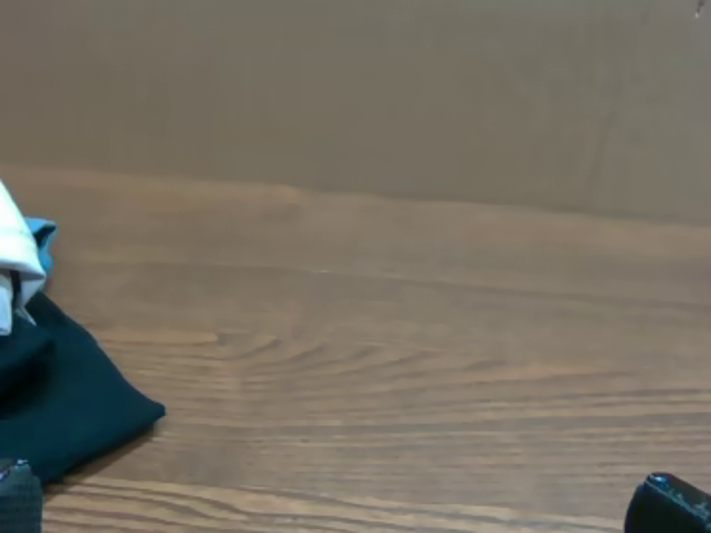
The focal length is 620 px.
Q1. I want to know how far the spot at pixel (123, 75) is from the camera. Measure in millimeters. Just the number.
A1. 570

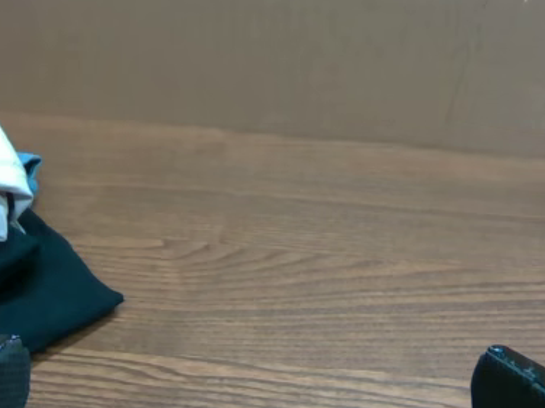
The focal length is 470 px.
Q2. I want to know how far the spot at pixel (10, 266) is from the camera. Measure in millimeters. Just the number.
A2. 274

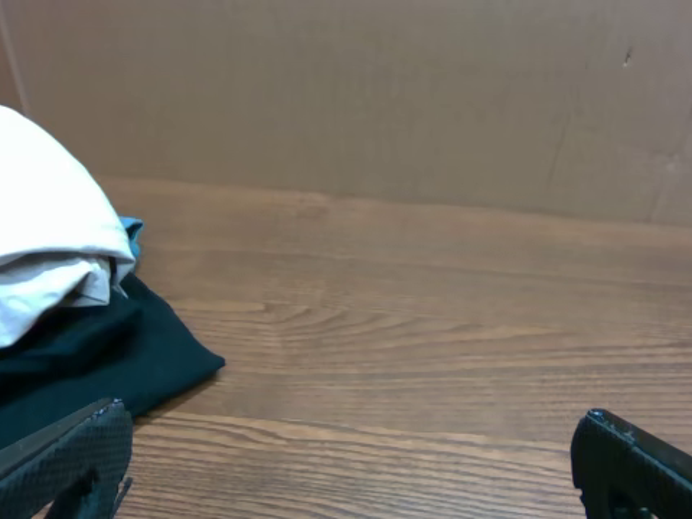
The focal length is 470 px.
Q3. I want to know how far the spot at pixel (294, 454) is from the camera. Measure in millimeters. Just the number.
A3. 277

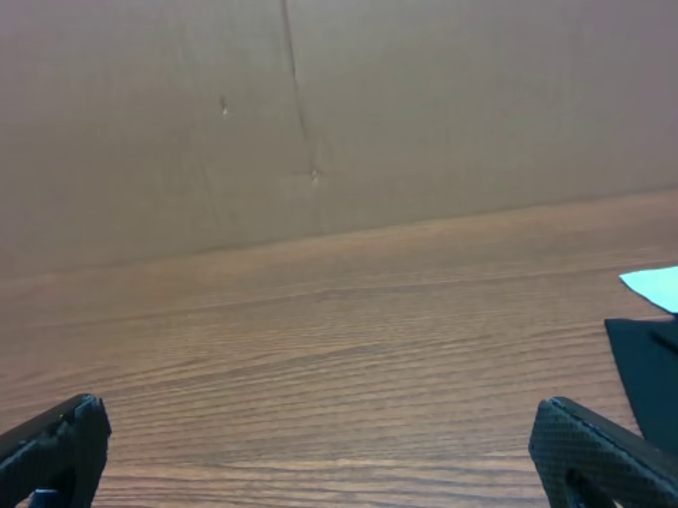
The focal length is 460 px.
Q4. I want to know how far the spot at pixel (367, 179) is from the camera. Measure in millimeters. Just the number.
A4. 614

